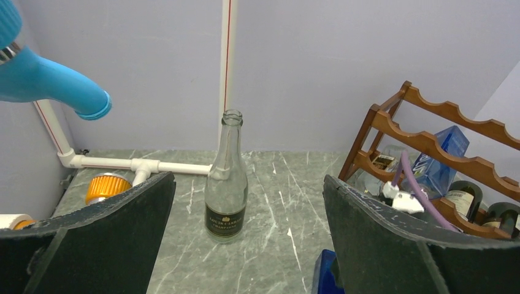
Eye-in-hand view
Tell me if the bottle at (226,182) is wider than 40 millimeters. Reply YES or NO.
YES
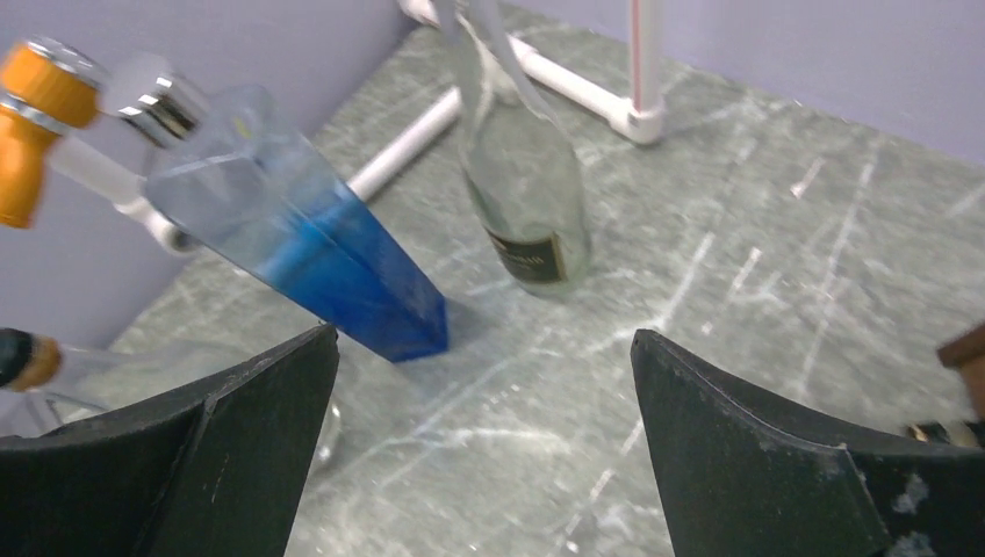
Tell me if the blue-labelled bottle is wider than 40 millimeters. Reply YES or NO.
YES
